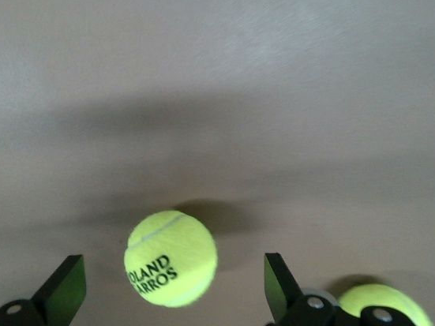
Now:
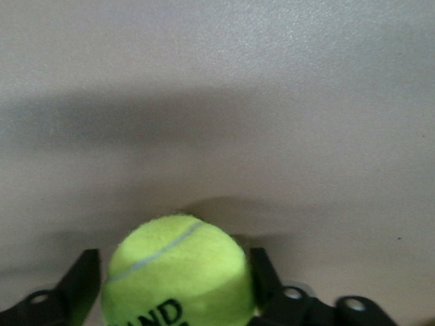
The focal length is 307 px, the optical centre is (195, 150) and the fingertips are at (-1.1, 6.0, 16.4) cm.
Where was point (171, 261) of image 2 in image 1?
[163, 235]
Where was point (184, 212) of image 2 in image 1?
[177, 206]
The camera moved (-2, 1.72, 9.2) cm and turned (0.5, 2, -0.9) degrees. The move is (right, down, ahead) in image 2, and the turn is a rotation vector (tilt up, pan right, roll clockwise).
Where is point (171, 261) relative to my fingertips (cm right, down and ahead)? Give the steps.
Match in image 1: (163, 235)
Lens distortion: small
Without the rotation = (163, 235) rotated by (-0.5, -2, 0.9) degrees = (151, 238)
Shift in y = 238 - 261 = -23 px
Pixels from centre = 238 - 150 = 88 px
Depth = (focal length * move down - pixels from centre * move ahead) / shift = (307 * 1.72 - 88 * 9.2) / (-23) = (528.04 - 809.6) / (-23) = -281.56 / (-23) = 12.2 cm
Right of the camera = (x - centre x) * depth / focal length = (171 - 195) * 12.2 / 307 = -1.0 cm
Down from the camera = (y - centre y) * depth / focal length = (261 - 150) * 12.2 / 307 = 4.4 cm
From the fingertips = (right, down, depth) - fingertips = (-1.0, 4.4, 12.2) - (-1.1, 6.0, 16.4) = (0.1, -1.6, -4.2) cm
Would closing now pinch that exact spot? no
